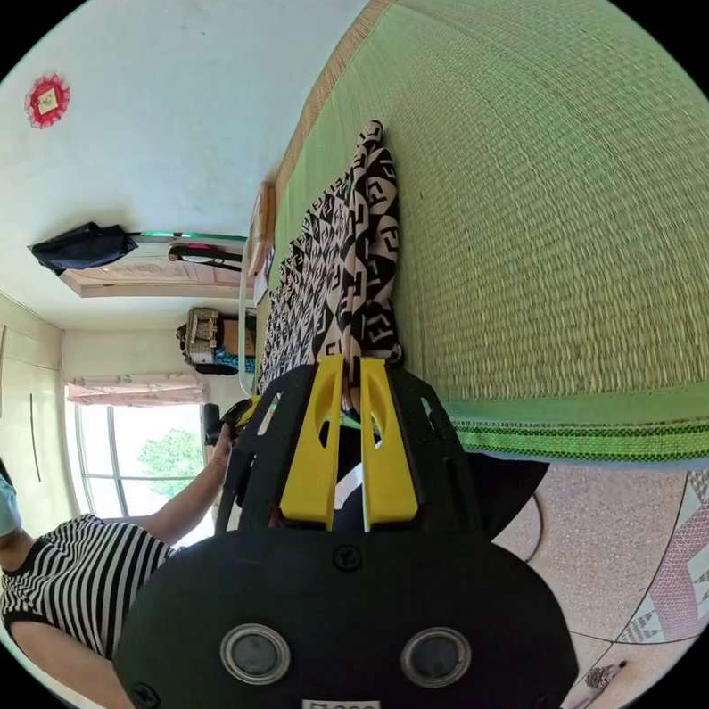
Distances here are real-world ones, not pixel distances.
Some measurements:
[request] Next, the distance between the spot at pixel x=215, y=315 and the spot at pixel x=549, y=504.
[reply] roughly 2931 mm
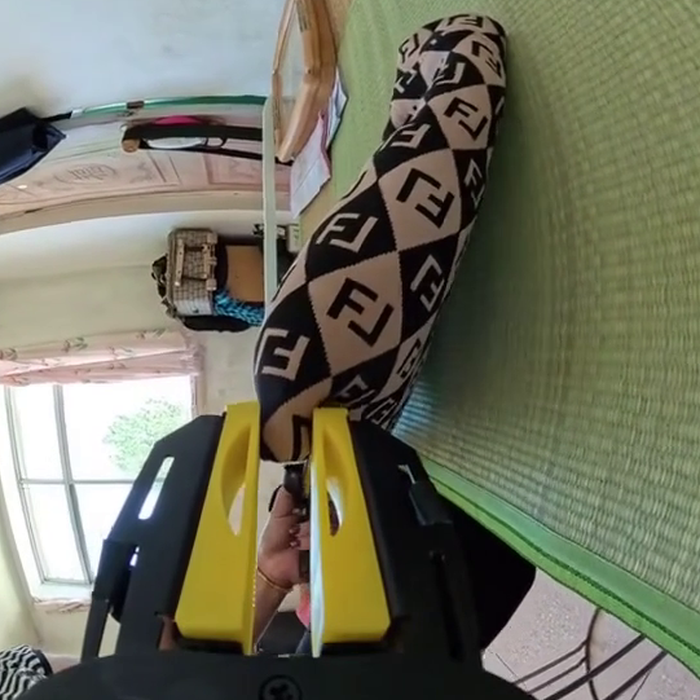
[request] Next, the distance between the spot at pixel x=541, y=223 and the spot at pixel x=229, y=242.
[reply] roughly 2564 mm
